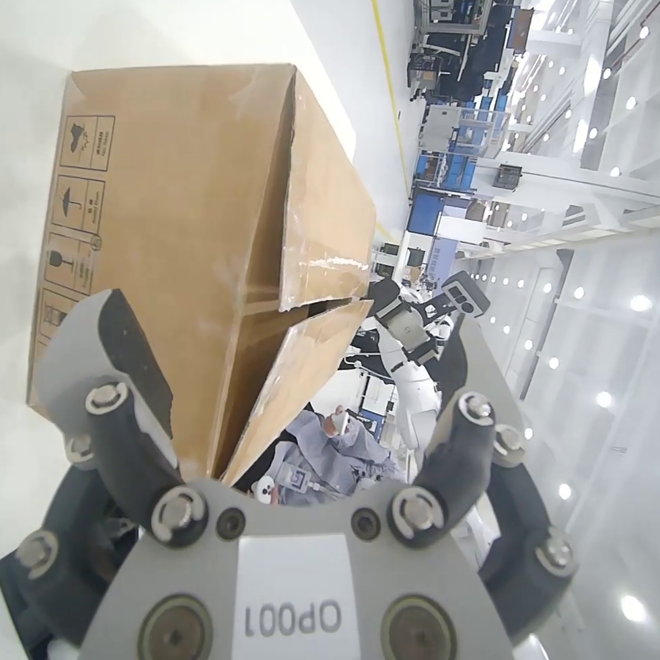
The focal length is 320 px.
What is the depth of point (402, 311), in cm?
46.0
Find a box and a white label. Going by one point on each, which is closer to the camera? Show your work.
Box: pixel (210, 194), depth ≈ 16.0 cm
White label: pixel (294, 584), depth ≈ 5.2 cm
Comparison: 5.2 < 16.0
Closer to the camera: white label
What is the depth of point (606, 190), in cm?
542.2
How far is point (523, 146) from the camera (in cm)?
687.4
